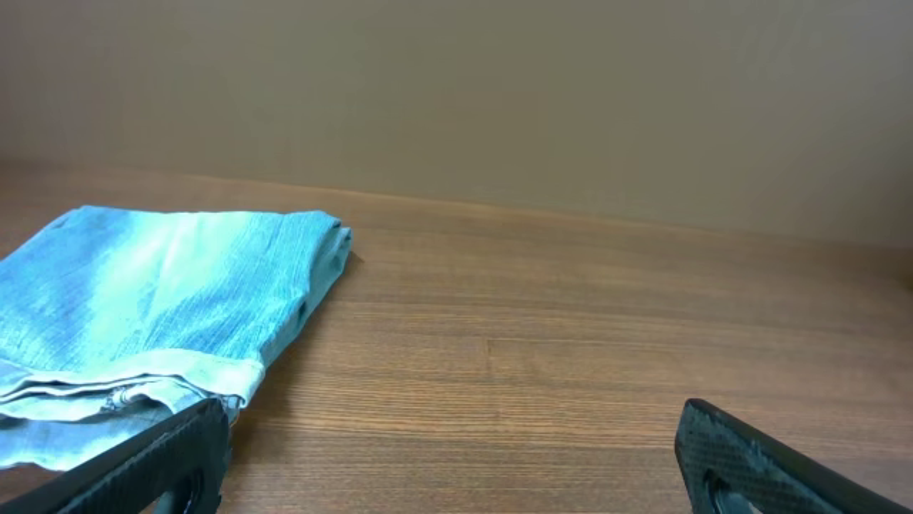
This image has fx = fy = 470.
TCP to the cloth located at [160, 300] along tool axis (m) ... 0.213
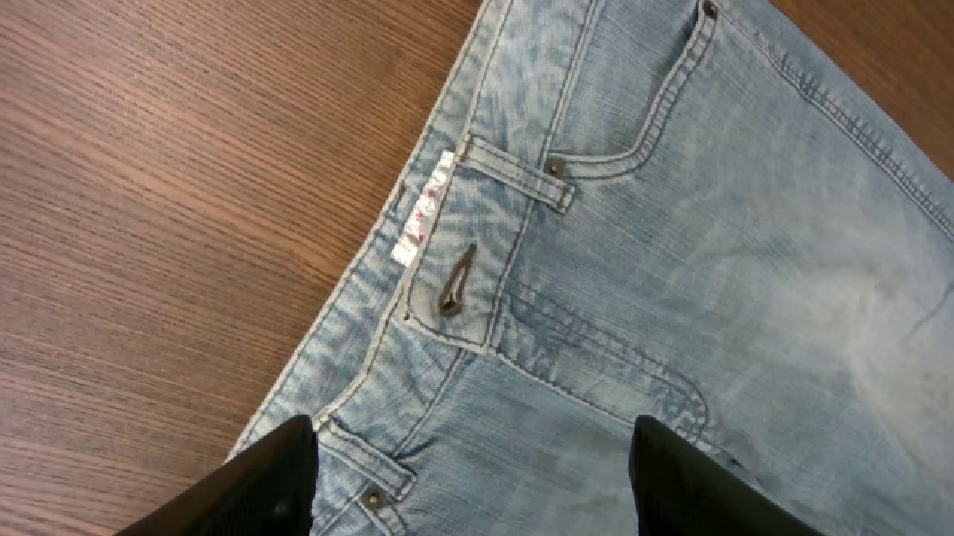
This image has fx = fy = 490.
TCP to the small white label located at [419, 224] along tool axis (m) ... 0.121
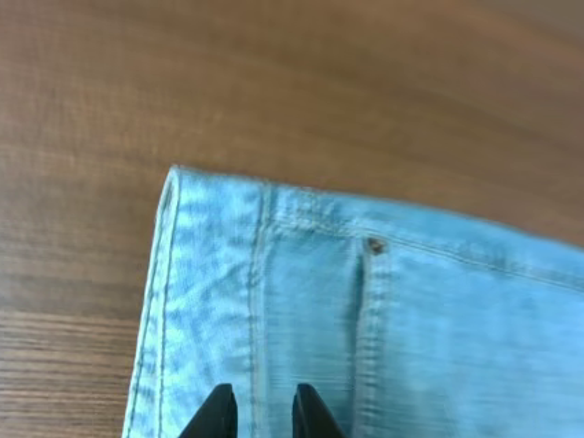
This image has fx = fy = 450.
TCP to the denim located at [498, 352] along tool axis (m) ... 0.110
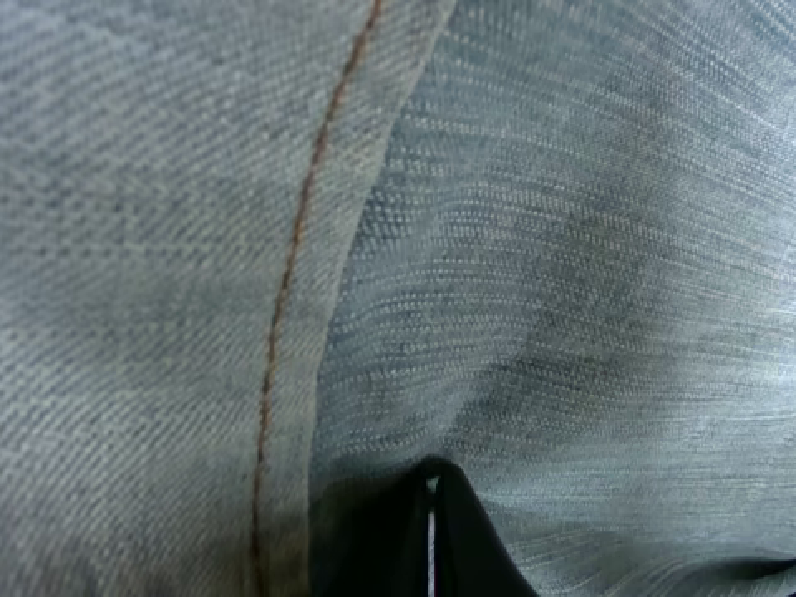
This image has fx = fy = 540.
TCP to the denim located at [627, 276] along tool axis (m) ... 0.019
